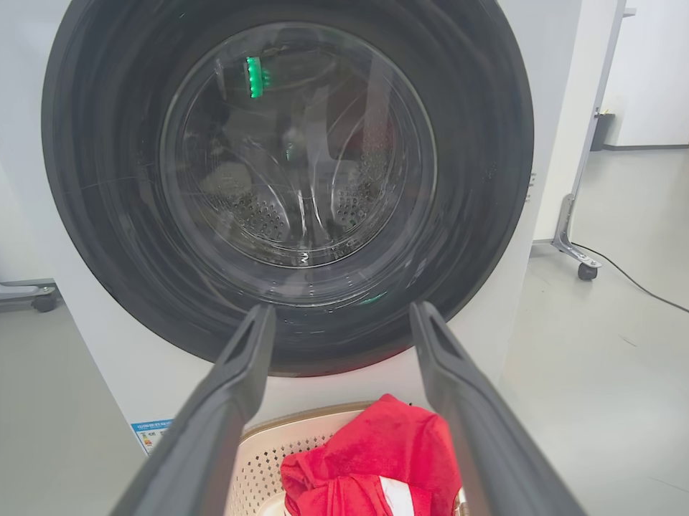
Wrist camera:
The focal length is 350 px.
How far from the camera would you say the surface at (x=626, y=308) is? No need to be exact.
~35 in

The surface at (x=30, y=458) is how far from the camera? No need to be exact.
~21 in

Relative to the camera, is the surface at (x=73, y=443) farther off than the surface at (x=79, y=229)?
yep

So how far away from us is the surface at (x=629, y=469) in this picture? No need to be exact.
~20 in

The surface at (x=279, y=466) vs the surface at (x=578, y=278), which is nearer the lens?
the surface at (x=279, y=466)

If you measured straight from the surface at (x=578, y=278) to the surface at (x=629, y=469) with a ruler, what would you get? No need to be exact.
~25 in

